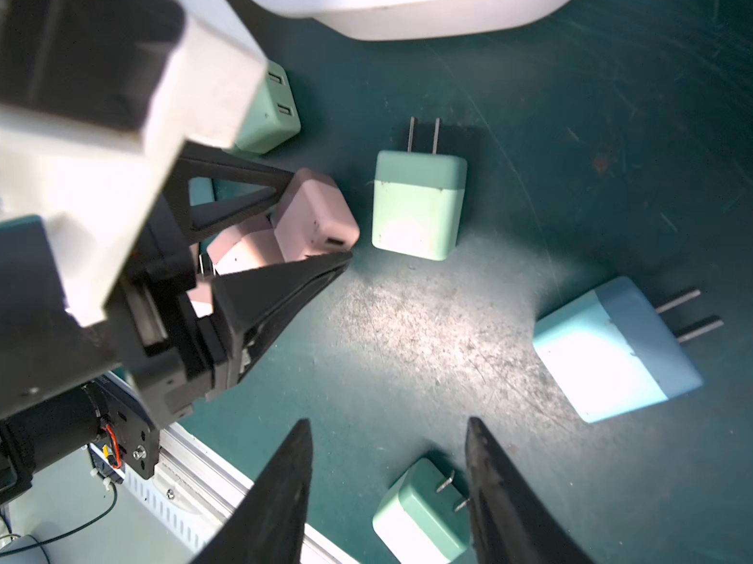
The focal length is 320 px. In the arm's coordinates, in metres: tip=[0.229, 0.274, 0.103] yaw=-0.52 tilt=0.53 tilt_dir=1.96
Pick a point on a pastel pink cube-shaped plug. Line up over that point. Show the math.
Pastel pink cube-shaped plug: pixel (312, 211)
Going straight down, the gripper lands at: (462, 336)
Gap right in the image: about -0.076 m
Gap up in the image: about 0.064 m
Image right, in the arm's axes = (cos(yaw), sin(yaw)) = (cos(-0.52), sin(-0.52)) = (0.868, -0.497)
Image up, in the arm's axes = (-sin(yaw), cos(yaw)) = (0.497, 0.868)
Move = gap right * image right + gap up * image up = -0.076 * (0.868, -0.497) + 0.064 * (0.497, 0.868) = (-0.034, 0.093) m
New position = tip + move = (0.229, 0.274) + (-0.034, 0.093) = (0.195, 0.367) m
Length of the move = sqrt((-0.034)^2 + 0.093^2) = 0.099 m
Lined up before the move (within 0.02 m)? 0.099 >= 0.02, so no
